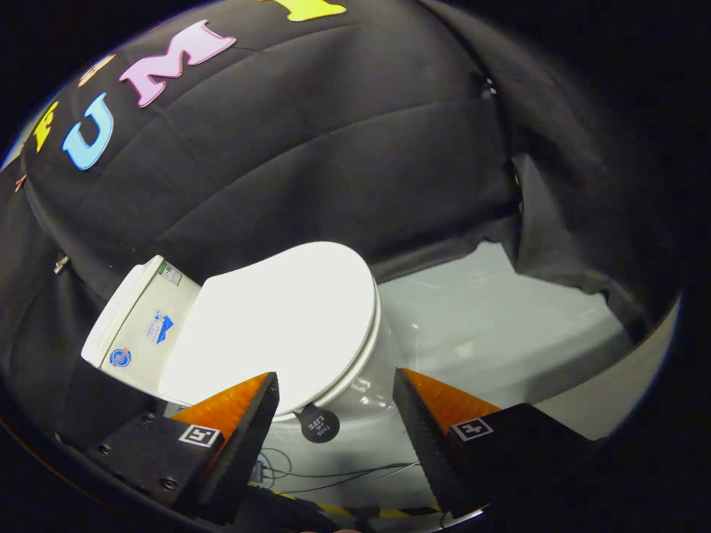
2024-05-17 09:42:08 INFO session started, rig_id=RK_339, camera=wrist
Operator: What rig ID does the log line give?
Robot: The rig ID in the log line is RK_339.
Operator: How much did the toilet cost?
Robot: Can't tell from the photo.
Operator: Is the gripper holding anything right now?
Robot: No, its fingers are open with nothing held between them.
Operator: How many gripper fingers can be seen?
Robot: Two fingers.
Operator: How far from the camera would you say the small dark round tag located at (318, 425) is (inches)?
Robot: 6.3 in
